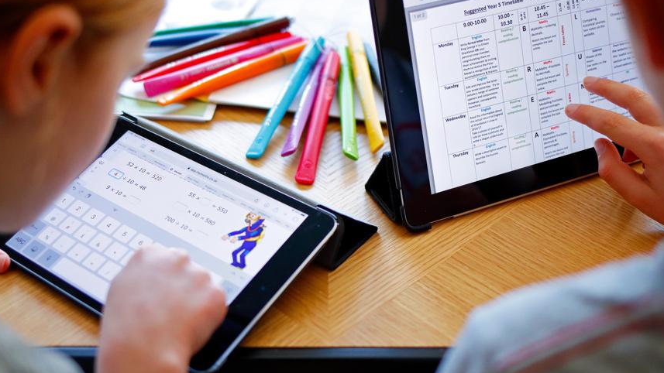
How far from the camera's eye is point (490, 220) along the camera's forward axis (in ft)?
2.39

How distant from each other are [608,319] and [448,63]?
376 mm

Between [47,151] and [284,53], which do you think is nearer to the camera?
[47,151]

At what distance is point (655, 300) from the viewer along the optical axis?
0.37 meters

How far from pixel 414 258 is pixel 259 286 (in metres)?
0.14

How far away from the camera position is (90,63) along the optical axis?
19.3 inches

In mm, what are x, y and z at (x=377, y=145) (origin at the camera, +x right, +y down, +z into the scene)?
(46, -41, 792)

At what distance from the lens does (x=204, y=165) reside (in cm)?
73

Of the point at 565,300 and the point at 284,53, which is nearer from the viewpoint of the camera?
the point at 565,300

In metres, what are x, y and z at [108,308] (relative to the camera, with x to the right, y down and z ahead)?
(-0.17, 0.09, 0.61)

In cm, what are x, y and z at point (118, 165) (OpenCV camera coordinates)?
(-20, -2, 73)

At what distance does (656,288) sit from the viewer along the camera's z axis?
1.22 ft

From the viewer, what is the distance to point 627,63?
0.77 m

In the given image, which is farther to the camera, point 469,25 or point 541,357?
point 469,25

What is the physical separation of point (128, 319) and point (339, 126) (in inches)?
13.1

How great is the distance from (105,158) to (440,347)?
0.35 metres

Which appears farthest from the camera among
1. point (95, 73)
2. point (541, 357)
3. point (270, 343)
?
point (270, 343)

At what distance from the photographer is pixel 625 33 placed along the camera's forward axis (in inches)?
30.3

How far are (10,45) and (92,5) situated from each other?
2.1 inches

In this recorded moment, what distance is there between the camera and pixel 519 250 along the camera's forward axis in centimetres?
69

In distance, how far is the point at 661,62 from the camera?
0.39 m

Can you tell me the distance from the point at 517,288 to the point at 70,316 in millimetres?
363

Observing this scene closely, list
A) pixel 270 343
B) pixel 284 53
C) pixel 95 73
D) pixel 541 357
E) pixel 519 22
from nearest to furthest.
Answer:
pixel 541 357 → pixel 95 73 → pixel 270 343 → pixel 519 22 → pixel 284 53
